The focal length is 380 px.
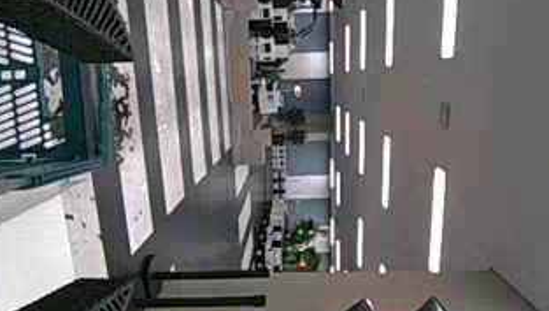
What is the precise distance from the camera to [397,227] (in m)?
5.735

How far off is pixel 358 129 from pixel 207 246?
5292mm

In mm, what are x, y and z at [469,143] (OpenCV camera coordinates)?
(1760, -109, 3424)

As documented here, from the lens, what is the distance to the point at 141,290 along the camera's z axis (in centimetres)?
249.8

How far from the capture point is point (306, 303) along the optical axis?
105.85 inches

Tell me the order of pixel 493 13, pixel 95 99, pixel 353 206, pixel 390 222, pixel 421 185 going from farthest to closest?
pixel 353 206
pixel 390 222
pixel 421 185
pixel 493 13
pixel 95 99

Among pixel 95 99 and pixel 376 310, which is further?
pixel 376 310

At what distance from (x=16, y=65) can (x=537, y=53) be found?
2.920 m

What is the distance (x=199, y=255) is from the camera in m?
4.128

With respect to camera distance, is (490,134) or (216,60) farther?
(216,60)

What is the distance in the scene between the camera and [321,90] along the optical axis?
12838 mm

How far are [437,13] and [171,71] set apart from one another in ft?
9.428

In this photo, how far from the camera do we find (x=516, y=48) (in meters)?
2.700

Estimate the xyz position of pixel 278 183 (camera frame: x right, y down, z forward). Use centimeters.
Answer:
(13.0, 99.1, 1329.0)

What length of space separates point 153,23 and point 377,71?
482.9 cm

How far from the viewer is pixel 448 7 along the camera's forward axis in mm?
3784

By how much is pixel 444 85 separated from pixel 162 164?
2.914 meters

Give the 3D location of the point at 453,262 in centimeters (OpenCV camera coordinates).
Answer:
(179.9, 107.8, 376.1)

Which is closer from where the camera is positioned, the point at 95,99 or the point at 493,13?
the point at 95,99

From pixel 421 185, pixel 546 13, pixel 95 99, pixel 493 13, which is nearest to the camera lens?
pixel 95 99

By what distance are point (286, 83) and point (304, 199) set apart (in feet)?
13.218

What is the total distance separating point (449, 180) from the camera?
3.857m

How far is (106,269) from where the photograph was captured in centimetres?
214.2
